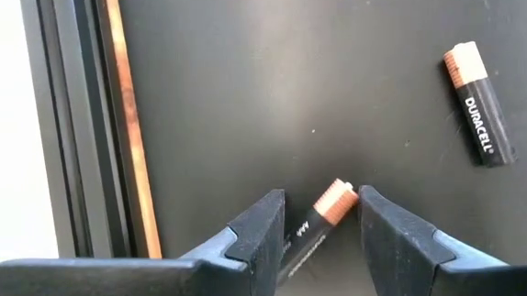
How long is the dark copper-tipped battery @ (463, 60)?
Around 0.043m
